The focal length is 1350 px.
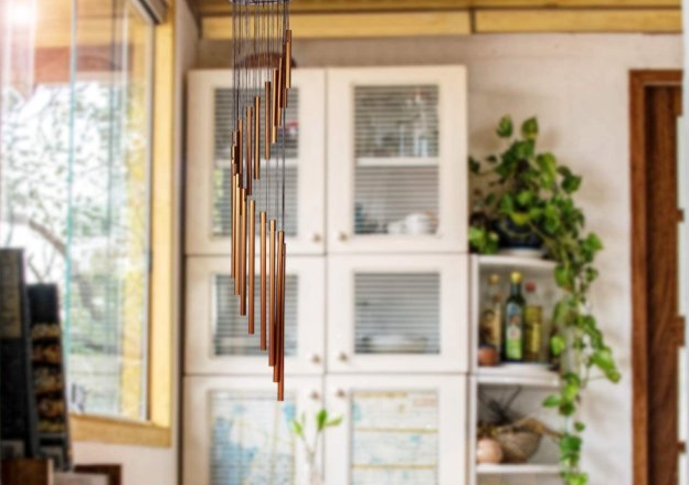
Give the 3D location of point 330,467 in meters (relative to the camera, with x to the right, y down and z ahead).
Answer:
(-0.05, 0.75, 4.47)

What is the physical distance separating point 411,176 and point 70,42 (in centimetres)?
147

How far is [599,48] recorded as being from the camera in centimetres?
491

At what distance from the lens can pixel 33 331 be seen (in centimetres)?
277

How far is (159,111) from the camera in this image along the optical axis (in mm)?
4429

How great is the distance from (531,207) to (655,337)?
73cm

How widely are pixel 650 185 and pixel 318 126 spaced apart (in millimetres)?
1265

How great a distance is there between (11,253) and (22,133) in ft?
1.56

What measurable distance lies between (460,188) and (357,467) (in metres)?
0.99

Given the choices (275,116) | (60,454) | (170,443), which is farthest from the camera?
(170,443)

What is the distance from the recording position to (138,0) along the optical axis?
4.16 metres

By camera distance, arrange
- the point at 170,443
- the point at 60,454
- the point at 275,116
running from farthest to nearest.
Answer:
the point at 170,443 > the point at 60,454 > the point at 275,116

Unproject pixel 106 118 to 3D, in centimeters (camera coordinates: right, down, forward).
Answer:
(-67, -35, 381)

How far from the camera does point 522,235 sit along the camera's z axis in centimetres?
458

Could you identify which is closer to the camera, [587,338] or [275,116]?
[275,116]

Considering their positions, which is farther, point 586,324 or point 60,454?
point 586,324

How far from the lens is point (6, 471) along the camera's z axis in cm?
262

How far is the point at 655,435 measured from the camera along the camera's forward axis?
486cm

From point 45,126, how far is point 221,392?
1.55 meters

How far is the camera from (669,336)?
4861 millimetres

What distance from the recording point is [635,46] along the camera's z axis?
16.1ft

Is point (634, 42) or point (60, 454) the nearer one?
point (60, 454)

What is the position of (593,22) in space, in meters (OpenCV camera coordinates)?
(0.90, -0.79, 4.87)
